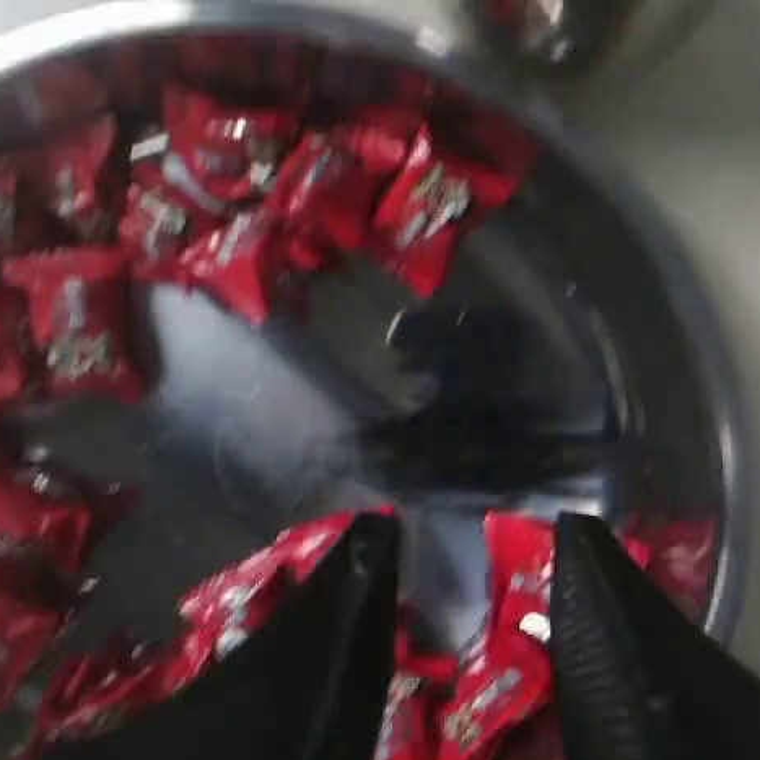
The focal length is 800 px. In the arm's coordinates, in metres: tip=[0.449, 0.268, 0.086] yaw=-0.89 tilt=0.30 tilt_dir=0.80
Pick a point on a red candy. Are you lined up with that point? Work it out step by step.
Red candy: at (78, 288)
Going straight down, the gripper lands at: (486, 452)
Offset right in the picture ≈ -0.102 m
Offset up in the picture ≈ 0.041 m
Picture right, in the arm's axes = (cos(yaw), sin(yaw)) = (cos(-0.89), sin(-0.89)) = (0.629, -0.777)
Picture up, in the arm's axes = (-sin(yaw), cos(yaw)) = (0.777, 0.629)
Move = offset right × picture right + offset up × picture up = -0.102 × (0.629, -0.777) + 0.041 × (0.777, 0.629) = (-0.032, 0.105) m
New position = tip + move = (0.449, 0.268) + (-0.032, 0.105) = (0.417, 0.373) m
Length of the move = √((-0.032)² + 0.105²) = 0.110 m
Lined up (within 0.02 m)? 0.110 ≥ 0.02, so no
